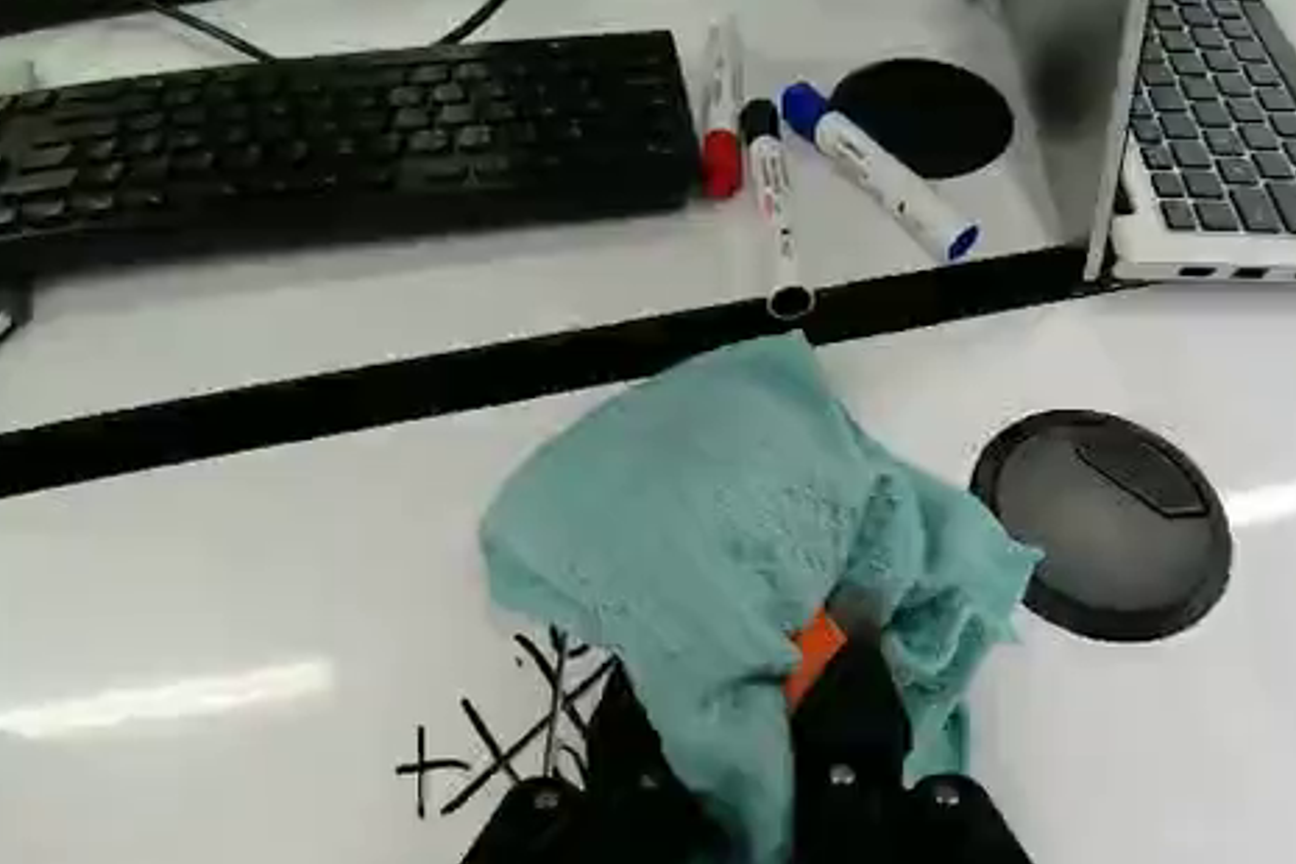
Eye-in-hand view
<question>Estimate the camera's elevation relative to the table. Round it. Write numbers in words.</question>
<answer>eight inches</answer>
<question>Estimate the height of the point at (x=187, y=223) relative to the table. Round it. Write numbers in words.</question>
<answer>one inch</answer>
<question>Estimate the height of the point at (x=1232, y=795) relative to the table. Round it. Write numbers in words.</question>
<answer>zero inches</answer>
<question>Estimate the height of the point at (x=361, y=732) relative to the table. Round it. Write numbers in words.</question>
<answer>zero inches</answer>
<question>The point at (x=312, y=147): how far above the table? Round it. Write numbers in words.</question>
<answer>one inch</answer>
